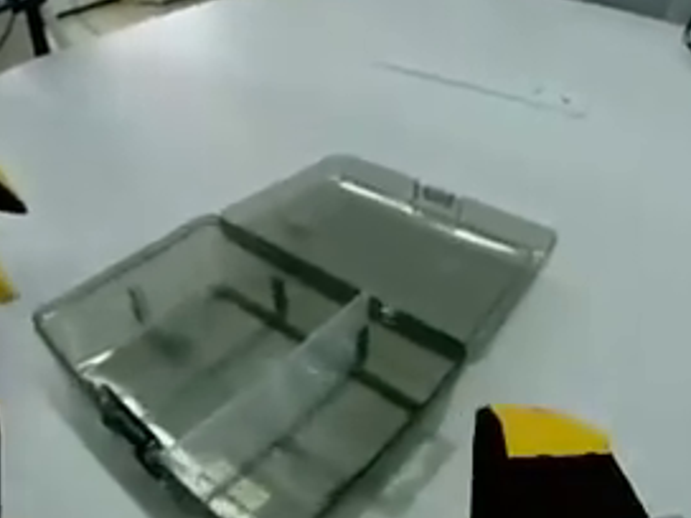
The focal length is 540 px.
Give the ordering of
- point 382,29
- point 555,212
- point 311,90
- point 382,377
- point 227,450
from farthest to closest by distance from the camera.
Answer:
point 382,29
point 311,90
point 555,212
point 382,377
point 227,450

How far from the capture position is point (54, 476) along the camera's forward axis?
202 millimetres

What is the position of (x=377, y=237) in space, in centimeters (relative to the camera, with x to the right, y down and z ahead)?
(1.8, -1.2, 30.3)

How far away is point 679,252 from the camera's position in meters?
0.326

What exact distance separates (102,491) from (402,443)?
0.127m

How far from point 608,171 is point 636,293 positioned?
0.149m

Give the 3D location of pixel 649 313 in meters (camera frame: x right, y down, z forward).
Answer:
(0.183, 0.039, 0.284)

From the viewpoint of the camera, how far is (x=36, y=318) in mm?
217

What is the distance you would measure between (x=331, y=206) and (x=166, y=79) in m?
0.373

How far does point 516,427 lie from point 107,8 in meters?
5.072

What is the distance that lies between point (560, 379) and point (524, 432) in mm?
131

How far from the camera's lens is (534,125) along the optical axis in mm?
477

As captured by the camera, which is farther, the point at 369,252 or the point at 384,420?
the point at 369,252

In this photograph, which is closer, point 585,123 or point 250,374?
point 250,374

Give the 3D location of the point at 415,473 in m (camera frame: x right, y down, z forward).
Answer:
(0.026, 0.074, 0.174)

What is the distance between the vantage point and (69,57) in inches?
27.20

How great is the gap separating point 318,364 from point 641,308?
19.8cm

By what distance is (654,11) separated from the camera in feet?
3.013

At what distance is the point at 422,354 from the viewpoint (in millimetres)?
231

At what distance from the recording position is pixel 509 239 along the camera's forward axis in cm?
29.6

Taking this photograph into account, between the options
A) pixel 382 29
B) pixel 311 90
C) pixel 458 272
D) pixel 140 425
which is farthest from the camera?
pixel 382 29

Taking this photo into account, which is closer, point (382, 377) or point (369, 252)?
point (382, 377)

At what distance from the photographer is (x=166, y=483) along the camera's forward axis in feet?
0.610
